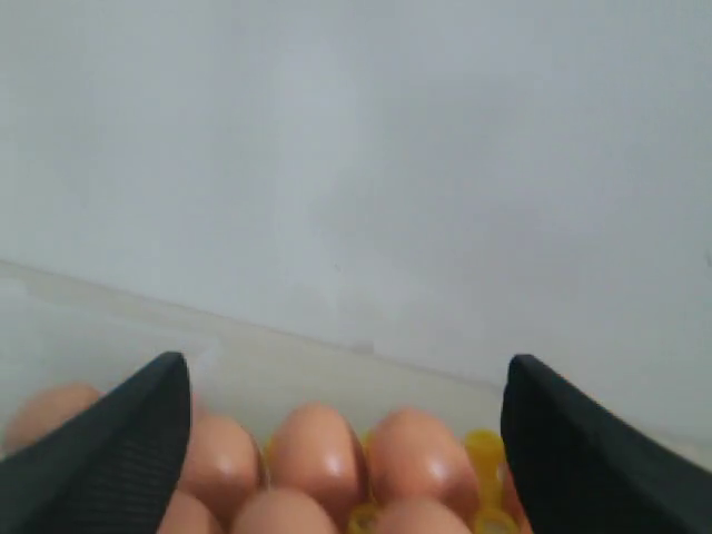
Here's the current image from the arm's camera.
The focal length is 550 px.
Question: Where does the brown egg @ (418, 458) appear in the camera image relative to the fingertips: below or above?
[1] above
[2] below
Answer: 2

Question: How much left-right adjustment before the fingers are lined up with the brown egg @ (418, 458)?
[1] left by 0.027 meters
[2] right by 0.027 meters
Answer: 2

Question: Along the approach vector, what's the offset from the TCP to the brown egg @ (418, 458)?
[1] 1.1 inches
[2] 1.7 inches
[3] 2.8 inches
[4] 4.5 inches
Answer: 3

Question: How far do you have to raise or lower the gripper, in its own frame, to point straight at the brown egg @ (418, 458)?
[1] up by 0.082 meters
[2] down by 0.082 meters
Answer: 2

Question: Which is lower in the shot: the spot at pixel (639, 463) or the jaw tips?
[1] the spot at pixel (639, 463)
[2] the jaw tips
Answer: 1

